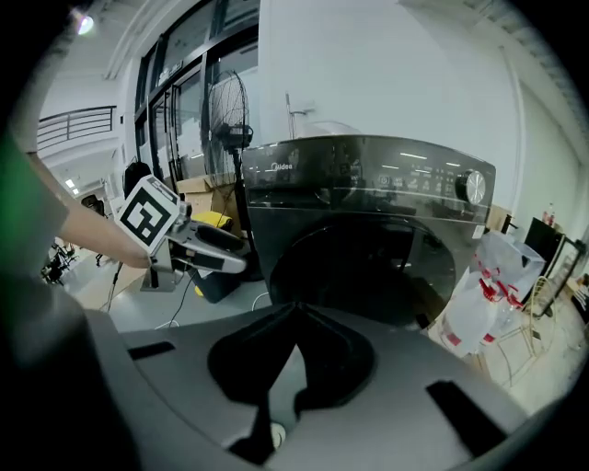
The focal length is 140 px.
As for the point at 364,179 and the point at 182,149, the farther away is the point at 182,149.
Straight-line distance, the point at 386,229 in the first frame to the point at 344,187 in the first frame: 4 inches.
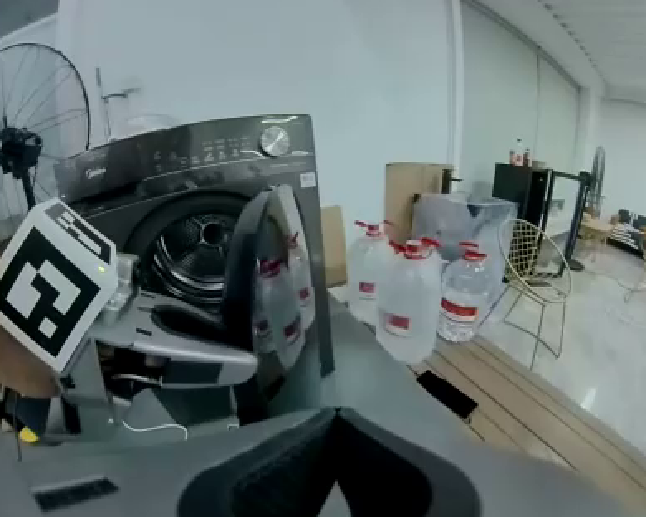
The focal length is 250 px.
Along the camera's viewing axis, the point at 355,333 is 44 inches out.
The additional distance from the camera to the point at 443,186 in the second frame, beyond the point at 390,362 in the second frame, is 30 inches.
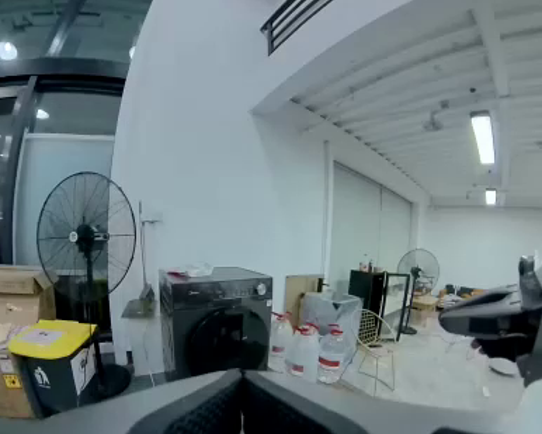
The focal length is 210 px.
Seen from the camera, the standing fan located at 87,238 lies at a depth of 39 inches.
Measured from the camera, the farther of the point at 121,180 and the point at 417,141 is the point at 417,141.
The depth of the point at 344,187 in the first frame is 9 inches.
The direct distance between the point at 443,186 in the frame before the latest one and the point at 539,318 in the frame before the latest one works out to 49 inches.
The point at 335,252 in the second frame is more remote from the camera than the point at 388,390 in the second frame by 30 inches.
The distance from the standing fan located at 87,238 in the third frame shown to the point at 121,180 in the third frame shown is 22 inches.
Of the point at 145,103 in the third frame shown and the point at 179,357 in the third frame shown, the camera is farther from the point at 145,103 in the third frame shown.
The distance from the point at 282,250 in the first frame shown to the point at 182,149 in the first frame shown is 94 inches.
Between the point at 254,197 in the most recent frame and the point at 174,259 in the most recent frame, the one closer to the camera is the point at 174,259 in the most recent frame.
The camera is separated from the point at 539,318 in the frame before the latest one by 58 inches.
